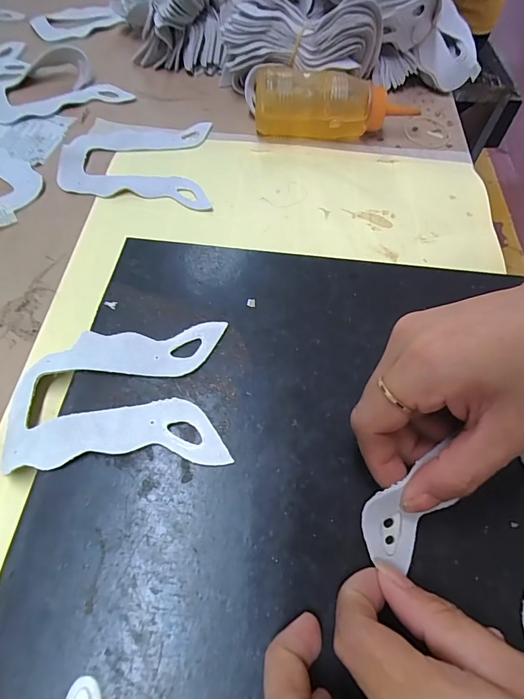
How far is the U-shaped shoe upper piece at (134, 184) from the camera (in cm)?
34.2
